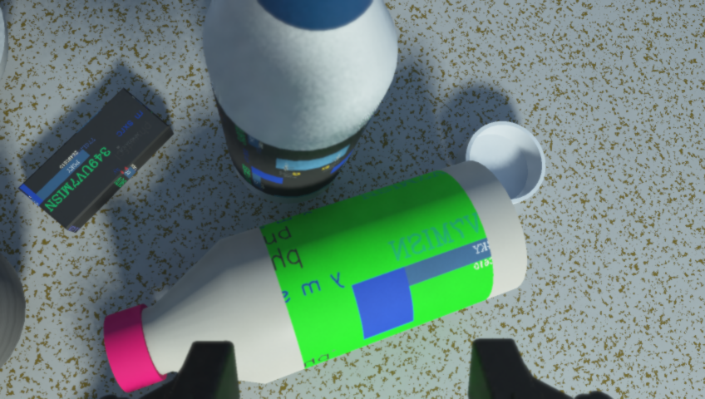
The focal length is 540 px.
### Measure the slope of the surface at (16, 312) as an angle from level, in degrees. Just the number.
90

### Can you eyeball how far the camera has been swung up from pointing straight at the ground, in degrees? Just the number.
14

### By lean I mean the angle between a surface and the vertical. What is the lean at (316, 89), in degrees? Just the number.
25

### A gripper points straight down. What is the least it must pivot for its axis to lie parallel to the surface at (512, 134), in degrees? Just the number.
2

